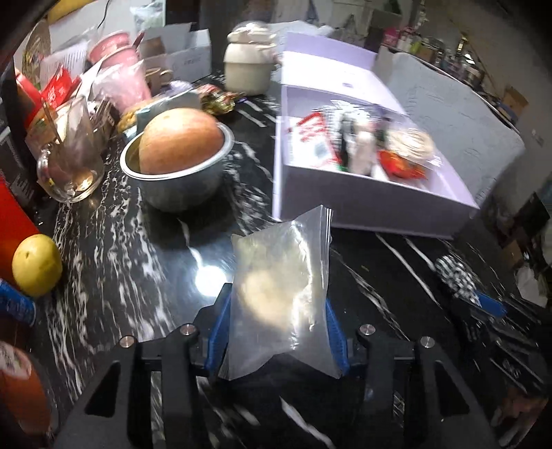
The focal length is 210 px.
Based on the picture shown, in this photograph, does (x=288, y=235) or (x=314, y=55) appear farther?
(x=314, y=55)

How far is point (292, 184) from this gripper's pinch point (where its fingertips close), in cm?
7.3

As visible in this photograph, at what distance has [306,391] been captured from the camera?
106 mm

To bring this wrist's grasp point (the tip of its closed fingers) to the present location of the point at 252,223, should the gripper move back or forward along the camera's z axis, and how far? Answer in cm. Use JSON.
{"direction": "forward", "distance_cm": 4.6}

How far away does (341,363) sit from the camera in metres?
0.066

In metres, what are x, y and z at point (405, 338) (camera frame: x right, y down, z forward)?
(0.103, 0.083, 0.129)

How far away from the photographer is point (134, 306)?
12.3cm

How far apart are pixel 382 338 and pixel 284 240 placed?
0.069 meters

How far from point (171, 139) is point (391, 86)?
0.599m

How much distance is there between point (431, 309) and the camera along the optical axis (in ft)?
0.471

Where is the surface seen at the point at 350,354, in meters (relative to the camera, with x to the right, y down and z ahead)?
(0.028, 0.045, 0.065)

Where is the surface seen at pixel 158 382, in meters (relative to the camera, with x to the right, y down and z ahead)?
(-0.076, 0.096, 0.096)

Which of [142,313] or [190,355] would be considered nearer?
[190,355]

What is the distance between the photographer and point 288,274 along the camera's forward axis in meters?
0.100

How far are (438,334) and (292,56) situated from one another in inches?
20.43

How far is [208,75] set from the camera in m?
0.473

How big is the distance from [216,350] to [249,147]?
0.231 m

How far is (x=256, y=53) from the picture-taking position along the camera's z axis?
0.275 meters

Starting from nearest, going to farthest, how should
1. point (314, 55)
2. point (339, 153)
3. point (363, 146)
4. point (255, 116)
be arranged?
point (363, 146) < point (339, 153) < point (255, 116) < point (314, 55)

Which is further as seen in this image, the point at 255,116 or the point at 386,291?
the point at 255,116

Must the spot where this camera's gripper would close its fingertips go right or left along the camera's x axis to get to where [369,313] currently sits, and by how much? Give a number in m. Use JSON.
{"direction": "right", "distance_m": 0.071}

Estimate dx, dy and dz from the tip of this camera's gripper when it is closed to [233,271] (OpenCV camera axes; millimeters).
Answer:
(-30, -7, 20)

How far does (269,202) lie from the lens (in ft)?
0.636

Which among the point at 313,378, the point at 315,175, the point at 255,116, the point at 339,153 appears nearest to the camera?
the point at 313,378

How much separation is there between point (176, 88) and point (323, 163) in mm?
333

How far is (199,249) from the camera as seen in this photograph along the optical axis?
0.158 meters

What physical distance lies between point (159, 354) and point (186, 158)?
12.3cm
